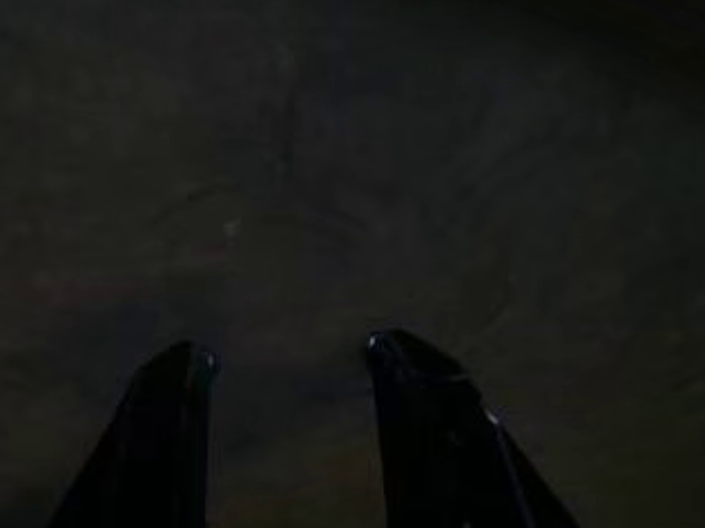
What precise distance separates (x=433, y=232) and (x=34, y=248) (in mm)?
111

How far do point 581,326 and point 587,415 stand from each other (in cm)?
6.6

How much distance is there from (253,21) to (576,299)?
15.6cm

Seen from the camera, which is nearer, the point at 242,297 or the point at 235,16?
the point at 235,16

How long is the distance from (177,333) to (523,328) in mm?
115

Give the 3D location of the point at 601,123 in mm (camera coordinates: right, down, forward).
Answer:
(61, -35, 237)

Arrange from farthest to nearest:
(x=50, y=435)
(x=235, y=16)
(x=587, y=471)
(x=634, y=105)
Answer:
(x=587, y=471) → (x=50, y=435) → (x=634, y=105) → (x=235, y=16)

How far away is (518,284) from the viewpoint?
291 mm

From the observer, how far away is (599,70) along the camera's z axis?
222 millimetres

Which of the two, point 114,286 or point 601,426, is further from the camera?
point 601,426

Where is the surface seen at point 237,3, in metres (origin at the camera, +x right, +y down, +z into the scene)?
(-0.024, -0.055, 0.191)

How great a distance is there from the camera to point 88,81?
20.1 centimetres

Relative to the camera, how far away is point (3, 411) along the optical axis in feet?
1.00

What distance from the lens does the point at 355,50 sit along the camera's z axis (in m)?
0.21

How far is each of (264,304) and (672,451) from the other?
21.2 centimetres

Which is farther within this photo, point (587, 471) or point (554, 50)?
point (587, 471)

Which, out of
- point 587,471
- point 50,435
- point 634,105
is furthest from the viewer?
point 587,471

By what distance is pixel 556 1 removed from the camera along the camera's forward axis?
204mm

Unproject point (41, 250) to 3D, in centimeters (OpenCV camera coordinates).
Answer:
(-8.5, -0.4, 24.2)

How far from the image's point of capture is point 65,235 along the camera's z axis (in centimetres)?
23.8

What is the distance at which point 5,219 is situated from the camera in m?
0.23

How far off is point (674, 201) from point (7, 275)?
7.40 inches

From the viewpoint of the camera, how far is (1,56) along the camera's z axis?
19.1 centimetres
